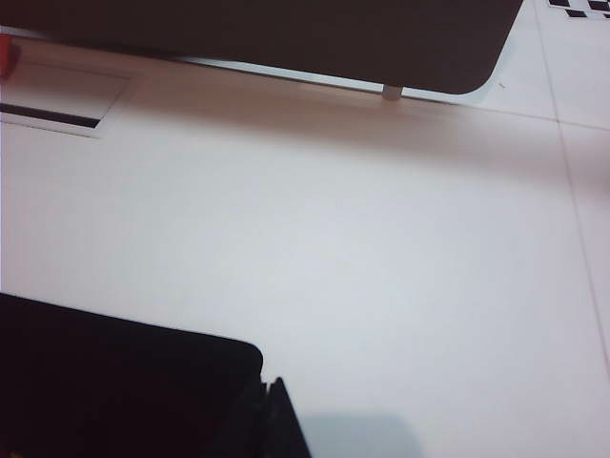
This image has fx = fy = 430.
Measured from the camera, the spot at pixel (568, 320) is 36.8cm away.
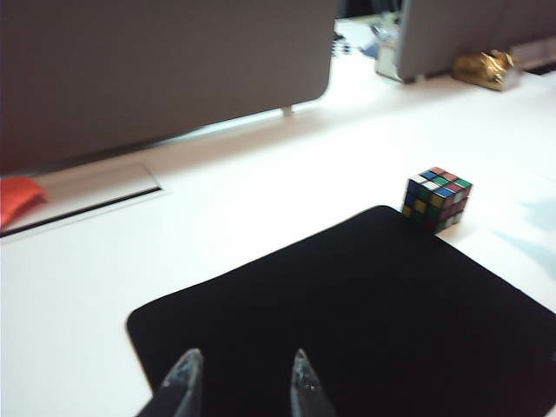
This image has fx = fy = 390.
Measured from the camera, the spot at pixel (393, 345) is 36.8cm away.
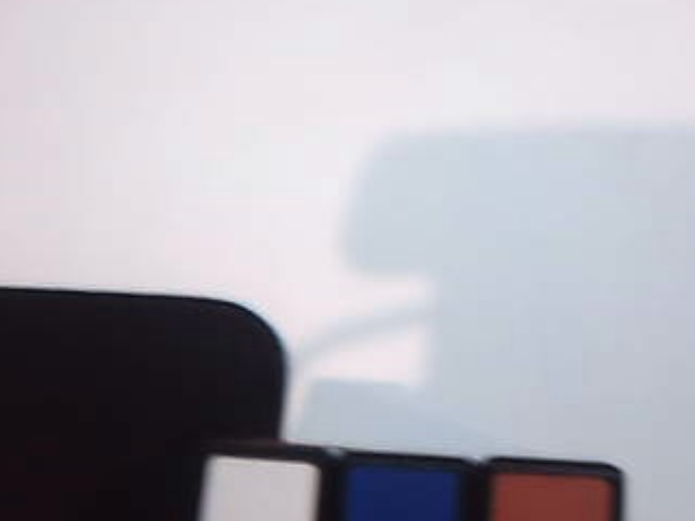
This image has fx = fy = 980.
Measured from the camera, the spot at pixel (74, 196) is 20.5cm away.
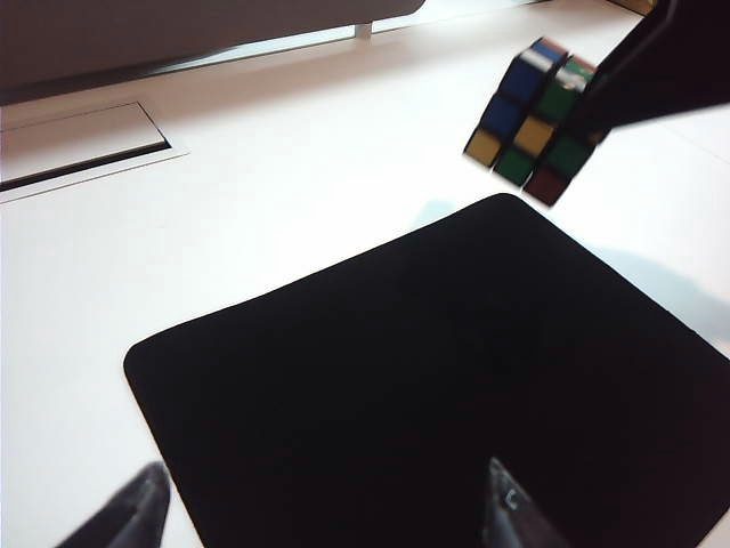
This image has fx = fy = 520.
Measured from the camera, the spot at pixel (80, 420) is 30.6cm away.
